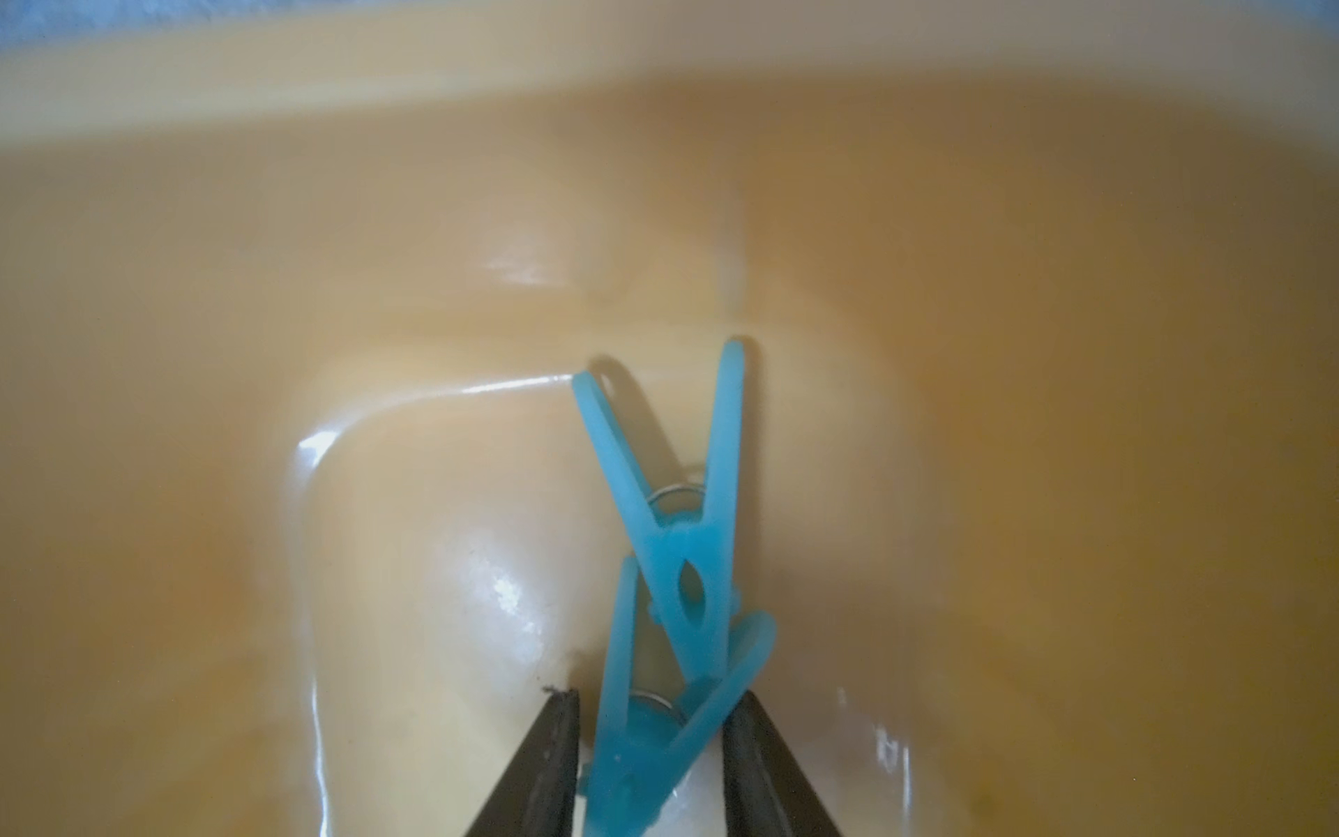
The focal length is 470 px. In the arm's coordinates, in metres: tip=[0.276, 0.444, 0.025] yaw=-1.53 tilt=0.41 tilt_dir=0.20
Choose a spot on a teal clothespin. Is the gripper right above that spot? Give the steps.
Teal clothespin: at (637, 752)
Where the gripper would land: (652, 712)
Error right in the picture ≈ -0.001 m
Error up in the picture ≈ 0.000 m
Picture right, in the arm's axes = (cos(yaw), sin(yaw)) = (cos(-1.53), sin(-1.53)) = (0.041, -0.999)
Picture up, in the arm's axes = (-sin(yaw), cos(yaw)) = (0.999, 0.041)
Move = error right × picture right + error up × picture up = -0.001 × (0.041, -0.999) + 0.000 × (0.999, 0.041) = (0.000, 0.001) m
Goal = tip + move = (0.276, 0.444) + (0.000, 0.001) = (0.276, 0.445) m
Length of the move = √(0.000² + 0.001²) = 0.001 m
Lined up (within 0.02 m)? 0.001 < 0.02, so yes
